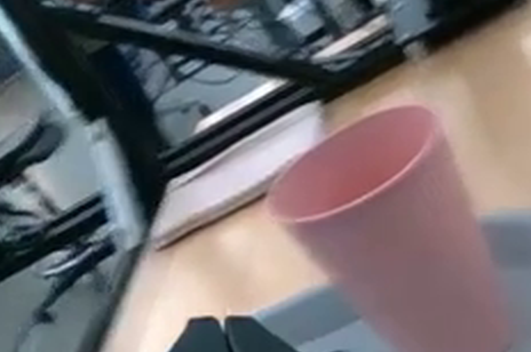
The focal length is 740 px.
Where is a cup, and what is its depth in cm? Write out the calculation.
Position in the image: (394, 259)
Edges: (332, 281), (476, 222)
Apparent size = sqrt((476 - 332)^2 + (281 - 222)^2) = 156 px
True size ≈ 6.4 cm
Depth = focal length * true size / apparent size = 740 * 6.4 / 156 = 30.4 cm
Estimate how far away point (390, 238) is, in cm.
29.3
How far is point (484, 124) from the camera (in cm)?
51.5
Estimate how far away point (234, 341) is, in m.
0.094
